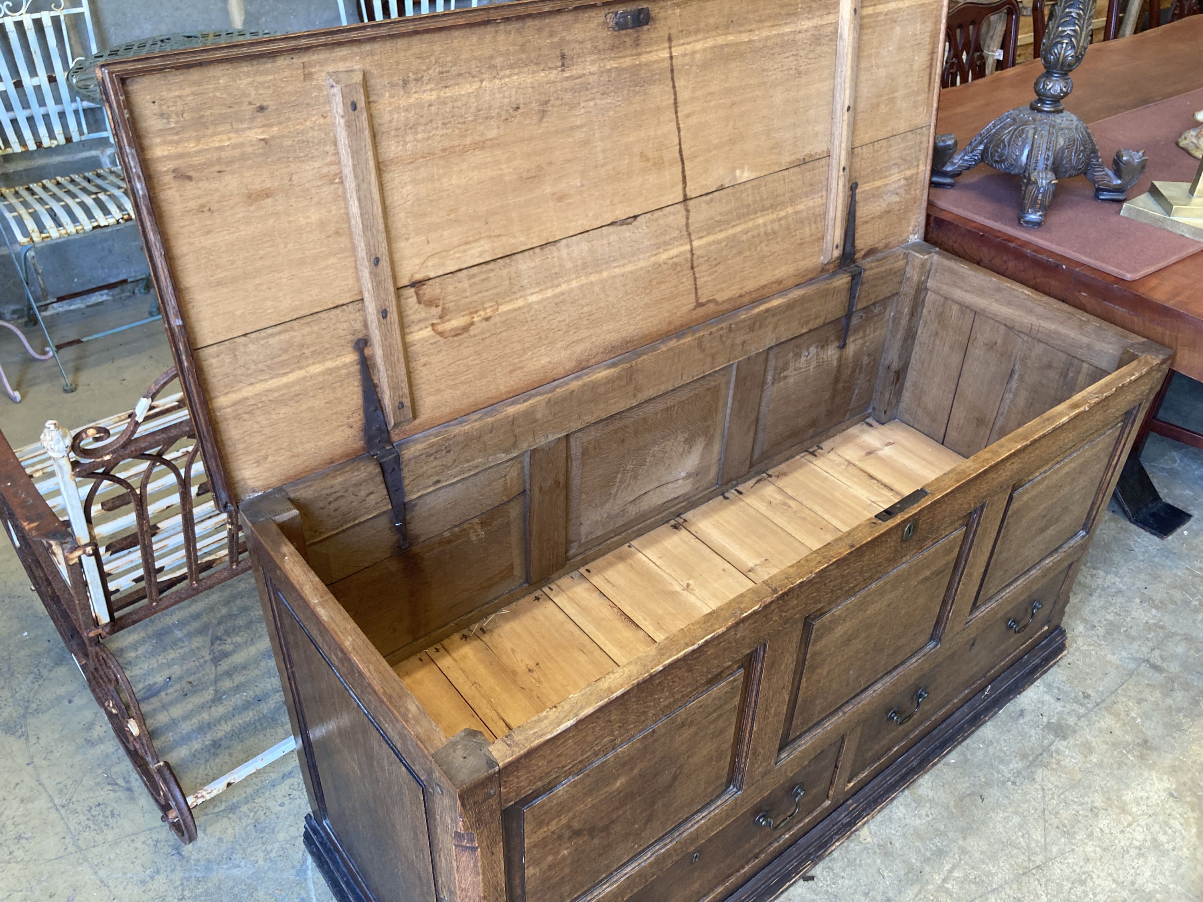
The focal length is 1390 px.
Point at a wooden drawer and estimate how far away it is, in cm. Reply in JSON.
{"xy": [956, 669], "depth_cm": 214.8}
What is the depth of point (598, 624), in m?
2.049
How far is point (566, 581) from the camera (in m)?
2.121
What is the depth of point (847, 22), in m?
2.011
